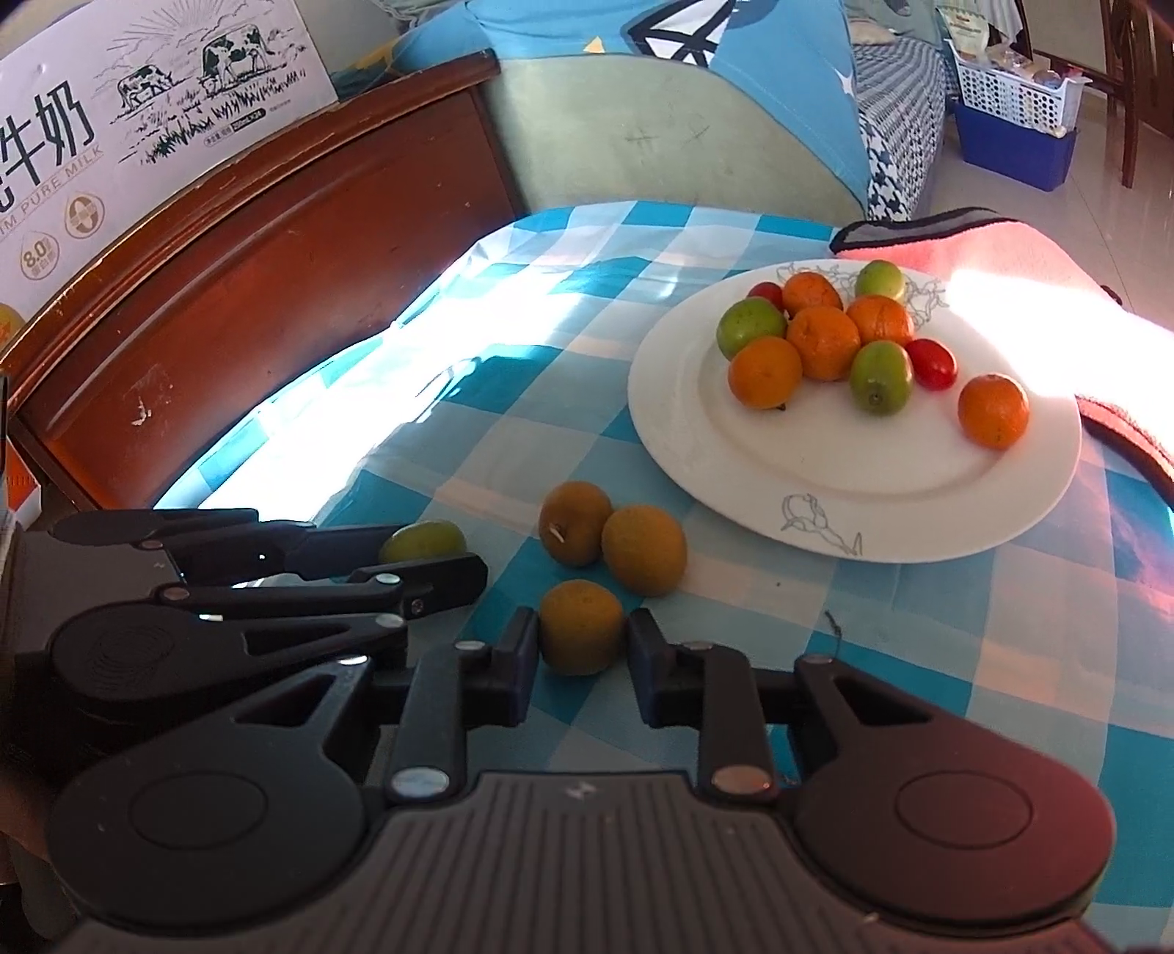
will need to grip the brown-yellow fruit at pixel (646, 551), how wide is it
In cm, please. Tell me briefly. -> The brown-yellow fruit at pixel (646, 551): about 2.7 cm.
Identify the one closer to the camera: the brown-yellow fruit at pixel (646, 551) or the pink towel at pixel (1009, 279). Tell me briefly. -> The brown-yellow fruit.
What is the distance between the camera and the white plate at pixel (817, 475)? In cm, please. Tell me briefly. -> Looks like 18.8 cm.
